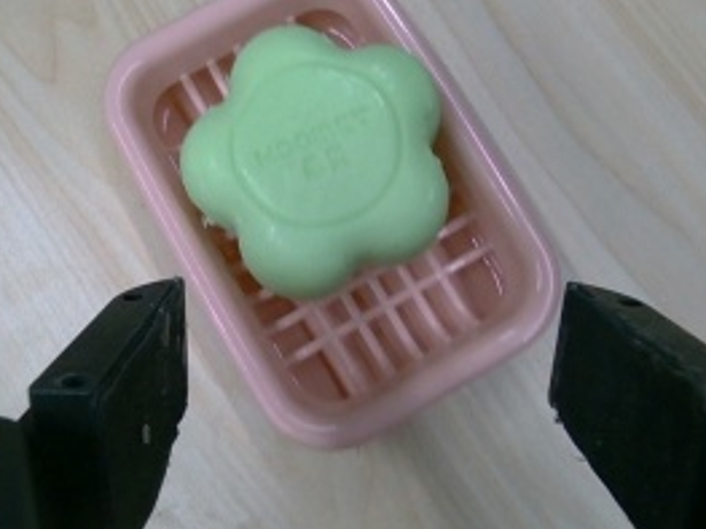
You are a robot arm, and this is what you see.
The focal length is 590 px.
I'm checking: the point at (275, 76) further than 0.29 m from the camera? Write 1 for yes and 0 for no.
0
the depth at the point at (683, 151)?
0.188 m.
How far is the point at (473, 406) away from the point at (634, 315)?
0.098 m.
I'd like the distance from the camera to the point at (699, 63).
0.192 m.
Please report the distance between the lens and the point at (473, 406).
0.177 m.
